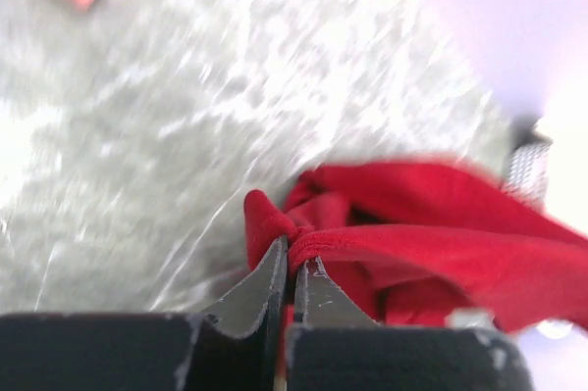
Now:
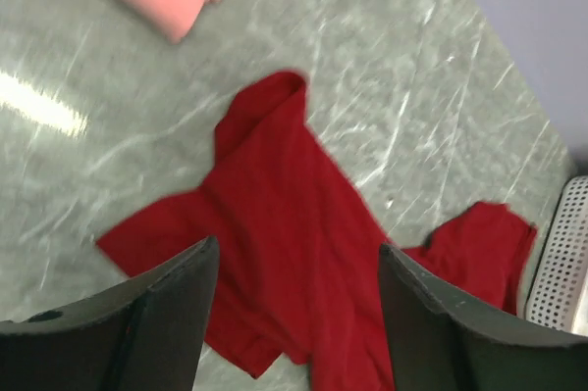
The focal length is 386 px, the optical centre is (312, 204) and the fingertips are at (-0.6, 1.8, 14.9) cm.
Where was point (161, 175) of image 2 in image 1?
[82, 153]
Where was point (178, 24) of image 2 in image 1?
out of view
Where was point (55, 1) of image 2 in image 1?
out of view
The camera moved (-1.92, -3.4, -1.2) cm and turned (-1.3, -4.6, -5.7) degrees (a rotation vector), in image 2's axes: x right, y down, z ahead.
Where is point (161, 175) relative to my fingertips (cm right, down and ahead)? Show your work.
In image 1: (82, 153)
Lens distortion: small
Corrected for the turn = (82, 153) rotated by (1.3, 4.6, 5.7) degrees = (128, 126)
Parallax in y = 126 - 175 = -49 px
Pixels from centre = 126 - 204 = -78 px
Depth = (focal length · move down - pixels from centre · move ahead) / parallax = (386 · (-3.4) - (-78) · (-1.2)) / (-49) = (-1312.4 - 93.6) / (-49) = -1406 / (-49) = 28.7 cm
Right of the camera = (x - centre x) · depth / focal length = (161 - 312) · 28.7 / 386 = -11.2 cm
Down from the camera = (y - centre y) · depth / focal length = (175 - 204) · 28.7 / 386 = -2.2 cm
From the fingertips = (right, down, depth) - fingertips = (-11.2, -2.2, 28.7) - (-0.6, 1.8, 14.9) = (-10.6, -4.0, 13.8) cm
Between the fingers? no
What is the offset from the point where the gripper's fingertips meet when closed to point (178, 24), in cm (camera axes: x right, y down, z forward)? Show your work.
In image 1: out of view, so can't triangulate
Depth ≈ 25.2 cm
Right of the camera ≈ -8.9 cm
Down from the camera ≈ -11.9 cm
From the fingertips = (right, down, depth) - fingertips = (-8.9, -11.9, 25.2) - (-0.6, 1.8, 14.9) = (-8.3, -13.7, 10.3) cm
Between the fingers? no
